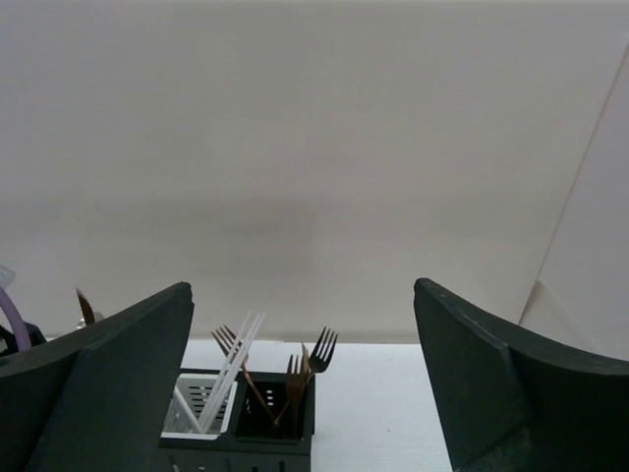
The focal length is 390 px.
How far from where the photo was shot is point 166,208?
0.578 m

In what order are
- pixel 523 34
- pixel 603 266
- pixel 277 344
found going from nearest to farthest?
pixel 523 34
pixel 603 266
pixel 277 344

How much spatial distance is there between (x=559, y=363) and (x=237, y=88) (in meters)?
0.492

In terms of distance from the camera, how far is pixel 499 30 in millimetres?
458

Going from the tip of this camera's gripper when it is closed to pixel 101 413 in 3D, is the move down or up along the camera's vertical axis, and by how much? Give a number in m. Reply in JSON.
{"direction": "down", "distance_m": 0.020}

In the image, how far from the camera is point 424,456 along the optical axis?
0.538 metres

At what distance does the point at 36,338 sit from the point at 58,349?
30.8 cm

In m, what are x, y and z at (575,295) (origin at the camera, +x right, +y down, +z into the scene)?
(0.381, 0.083, 0.565)

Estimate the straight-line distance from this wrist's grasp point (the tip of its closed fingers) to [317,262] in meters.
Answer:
0.486

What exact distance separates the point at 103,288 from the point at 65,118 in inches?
11.44

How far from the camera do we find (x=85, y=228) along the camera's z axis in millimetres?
596

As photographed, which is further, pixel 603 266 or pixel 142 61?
pixel 603 266

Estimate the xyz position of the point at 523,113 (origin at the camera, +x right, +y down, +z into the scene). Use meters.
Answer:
(0.274, -0.165, 0.509)

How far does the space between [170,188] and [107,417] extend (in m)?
0.511

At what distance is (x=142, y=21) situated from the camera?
449 millimetres

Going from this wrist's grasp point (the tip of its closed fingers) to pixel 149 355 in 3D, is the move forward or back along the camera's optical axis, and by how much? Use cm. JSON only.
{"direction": "back", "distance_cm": 3.8}

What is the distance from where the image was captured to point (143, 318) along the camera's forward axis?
10.8cm

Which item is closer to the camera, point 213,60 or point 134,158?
point 213,60

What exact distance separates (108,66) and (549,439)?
56.1cm

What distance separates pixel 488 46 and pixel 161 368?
512mm

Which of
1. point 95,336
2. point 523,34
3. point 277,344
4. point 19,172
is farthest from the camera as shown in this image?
point 277,344

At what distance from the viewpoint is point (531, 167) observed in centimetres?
54.9

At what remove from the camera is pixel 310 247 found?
61.8cm

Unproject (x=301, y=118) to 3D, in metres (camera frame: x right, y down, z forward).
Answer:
(-0.020, -0.158, 0.509)

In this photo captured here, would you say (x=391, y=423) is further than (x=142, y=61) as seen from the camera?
Yes

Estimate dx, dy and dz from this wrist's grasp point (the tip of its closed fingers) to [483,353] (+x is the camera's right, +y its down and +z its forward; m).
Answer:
(0.043, 0.007, -0.061)

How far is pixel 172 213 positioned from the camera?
0.583m
